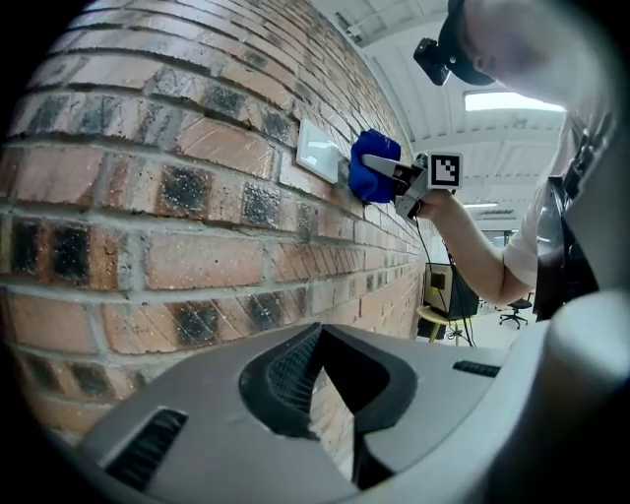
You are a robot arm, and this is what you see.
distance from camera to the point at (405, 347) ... 6.7 centimetres
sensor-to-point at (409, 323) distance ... 115.7 centimetres
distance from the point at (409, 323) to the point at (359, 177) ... 142.4 centimetres
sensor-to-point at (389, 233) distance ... 51.9 centimetres
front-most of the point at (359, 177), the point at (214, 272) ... the point at (214, 272)
